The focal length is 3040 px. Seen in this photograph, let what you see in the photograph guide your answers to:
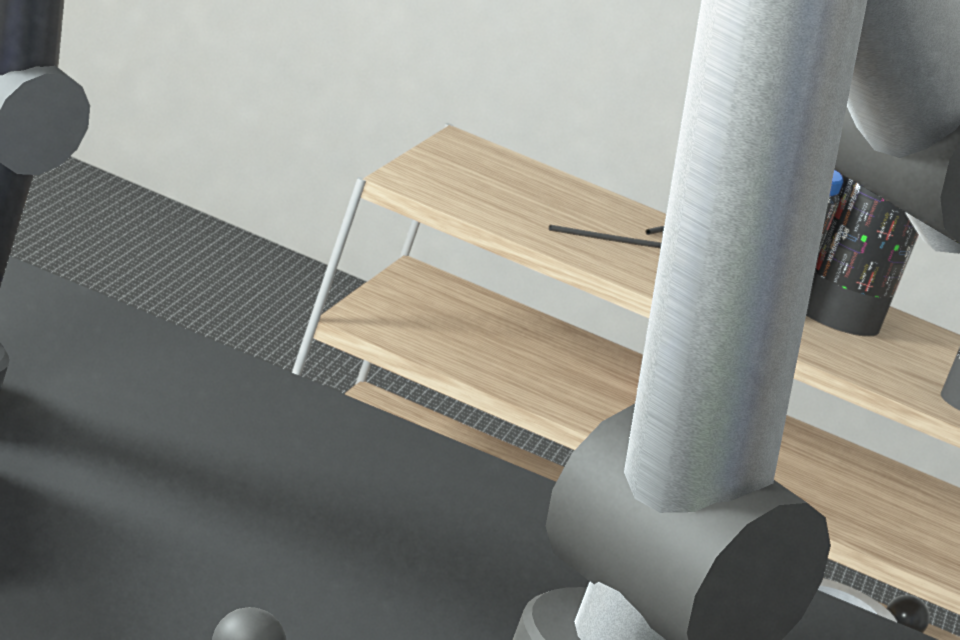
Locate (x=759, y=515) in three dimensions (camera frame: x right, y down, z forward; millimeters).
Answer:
(150, 105, 1637)

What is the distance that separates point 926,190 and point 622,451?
24.1cm

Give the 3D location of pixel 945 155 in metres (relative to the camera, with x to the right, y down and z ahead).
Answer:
(0.266, -0.094, 1.740)

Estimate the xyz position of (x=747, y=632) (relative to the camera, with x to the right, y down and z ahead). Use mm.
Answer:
(148, 173, 1681)

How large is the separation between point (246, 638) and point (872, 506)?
131.2 centimetres

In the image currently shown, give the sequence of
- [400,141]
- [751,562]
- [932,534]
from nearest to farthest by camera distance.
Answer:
[751,562]
[932,534]
[400,141]

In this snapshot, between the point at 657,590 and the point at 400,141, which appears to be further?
the point at 400,141

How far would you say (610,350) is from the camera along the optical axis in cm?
296.7

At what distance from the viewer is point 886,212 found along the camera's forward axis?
274.1cm

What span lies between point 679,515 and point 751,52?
0.906 ft

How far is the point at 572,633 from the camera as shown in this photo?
1714mm

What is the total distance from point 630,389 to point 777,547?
4.007 feet

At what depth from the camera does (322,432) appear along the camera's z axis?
1963mm

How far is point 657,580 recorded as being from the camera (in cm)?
165.1

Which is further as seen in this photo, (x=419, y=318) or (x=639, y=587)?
(x=419, y=318)

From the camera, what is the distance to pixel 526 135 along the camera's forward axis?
15.160ft

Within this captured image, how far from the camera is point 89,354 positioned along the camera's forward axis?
195.5 cm

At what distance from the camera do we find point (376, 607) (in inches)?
68.72

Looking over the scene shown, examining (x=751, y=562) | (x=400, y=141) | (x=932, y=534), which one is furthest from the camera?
(x=400, y=141)

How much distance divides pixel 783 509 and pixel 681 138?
0.22 meters

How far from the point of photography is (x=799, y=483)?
279.5 cm

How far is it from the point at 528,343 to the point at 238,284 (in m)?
1.69
